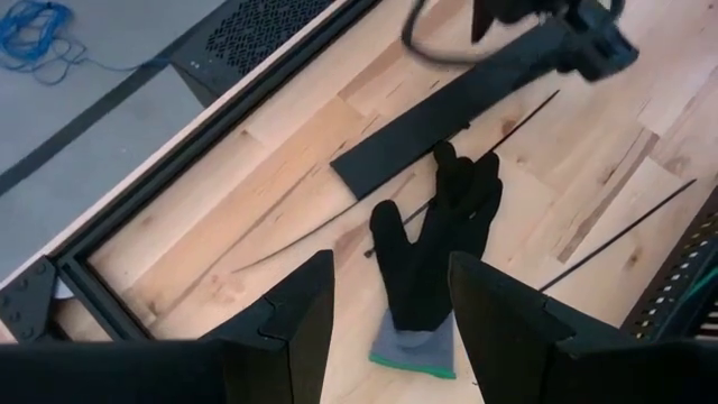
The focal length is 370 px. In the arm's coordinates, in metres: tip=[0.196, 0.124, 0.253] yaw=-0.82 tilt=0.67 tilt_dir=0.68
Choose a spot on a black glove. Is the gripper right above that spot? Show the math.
Black glove: at (462, 209)
Spot straight below the gripper: (359, 310)
Offset right in the image ≈ 0.103 m
Offset up in the image ≈ 0.096 m
Image right, in the arm's axes = (cos(yaw), sin(yaw)) = (cos(-0.82), sin(-0.82)) = (0.682, -0.731)
Image up, in the arm's axes = (-sin(yaw), cos(yaw)) = (0.731, 0.682)
Move = offset right * image right + offset up * image up = 0.103 * (0.682, -0.731) + 0.096 * (0.731, 0.682) = (0.140, -0.010) m
Target = tip + move = (0.196, 0.124) + (0.140, -0.010) = (0.336, 0.114) m
Length of the move = sqrt(0.140^2 + (-0.010)^2) = 0.140 m
Lined up (within 0.02 m)? 0.140 >= 0.02, so no
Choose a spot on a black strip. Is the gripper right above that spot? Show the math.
Black strip: at (367, 166)
Spot straight below the gripper: (359, 310)
Offset right in the image ≈ 0.009 m
Offset up in the image ≈ 0.149 m
Image right, in the arm's axes = (cos(yaw), sin(yaw)) = (cos(-0.82), sin(-0.82)) = (0.682, -0.731)
Image up, in the arm's axes = (-sin(yaw), cos(yaw)) = (0.731, 0.682)
Move = offset right * image right + offset up * image up = 0.009 * (0.682, -0.731) + 0.149 * (0.731, 0.682) = (0.115, 0.095) m
Target = tip + move = (0.196, 0.124) + (0.115, 0.095) = (0.311, 0.219) m
Length of the move = sqrt(0.115^2 + 0.095^2) = 0.149 m
Lined up (within 0.02 m)? 0.149 >= 0.02, so no
